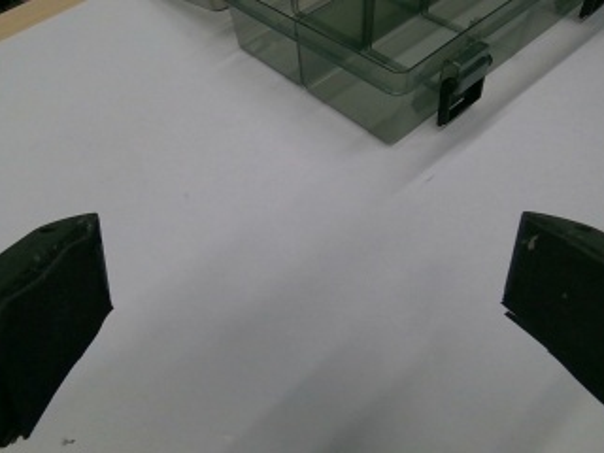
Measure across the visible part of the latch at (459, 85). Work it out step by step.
True span ~ 3.5 cm
Edges: (448, 120), (474, 43)
Span in the image = sqrt((474 - 448)**2 + (120 - 43)**2) = 81 px
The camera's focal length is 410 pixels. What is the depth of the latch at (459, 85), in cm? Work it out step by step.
Depth = focal length * true span / span in the image = 410 * 3.5 / 81 = 17.7 cm
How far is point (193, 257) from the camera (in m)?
0.17
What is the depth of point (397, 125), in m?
0.18
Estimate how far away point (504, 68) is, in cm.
21.5
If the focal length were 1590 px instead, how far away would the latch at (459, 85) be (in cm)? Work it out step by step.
Depth = focal length * true span / span in the image = 1590 * 3.5 / 81 = 68.7 cm
